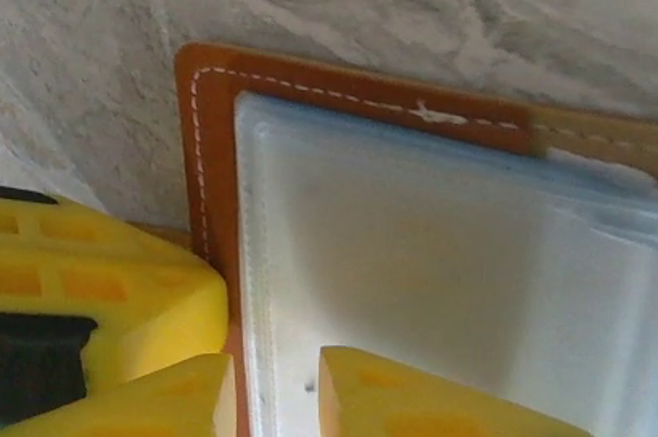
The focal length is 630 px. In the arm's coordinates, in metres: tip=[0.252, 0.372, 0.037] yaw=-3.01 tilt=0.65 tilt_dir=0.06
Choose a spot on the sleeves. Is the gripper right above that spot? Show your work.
Sleeves: at (446, 270)
Spot straight below the gripper: (325, 331)
Error right in the image: about 0.019 m
Error up in the image: about 0.019 m
Image right, in the arm's axes = (cos(yaw), sin(yaw)) = (cos(-3.01), sin(-3.01)) = (-0.991, -0.131)
Image up, in the arm's axes = (-sin(yaw), cos(yaw)) = (0.131, -0.991)
Move = error right * image right + error up * image up = 0.019 * (-0.991, -0.131) + 0.019 * (0.131, -0.991) = (-0.016, -0.021) m
New position = tip + move = (0.252, 0.372) + (-0.016, -0.021) = (0.236, 0.351) m
Distance to move = sqrt((-0.016)^2 + (-0.021)^2) = 0.026 m
Lined up (within 0.02 m)? 0.026 >= 0.02, so no
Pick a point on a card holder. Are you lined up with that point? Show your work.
Card holder: at (208, 159)
Spot straight below the gripper: (325, 331)
Error right in the image: about -0.026 m
Error up in the image: about 0.024 m
Image right, in the arm's axes = (cos(yaw), sin(yaw)) = (cos(-3.01), sin(-3.01)) = (-0.991, -0.131)
Image up, in the arm's axes = (-sin(yaw), cos(yaw)) = (0.131, -0.991)
Move = error right * image right + error up * image up = -0.026 * (-0.991, -0.131) + 0.024 * (0.131, -0.991) = (0.029, -0.020) m
New position = tip + move = (0.252, 0.372) + (0.029, -0.020) = (0.281, 0.352) m
Distance to move = sqrt(0.029^2 + (-0.020)^2) = 0.035 m
Lined up (within 0.02 m)? 0.035 >= 0.02, so no
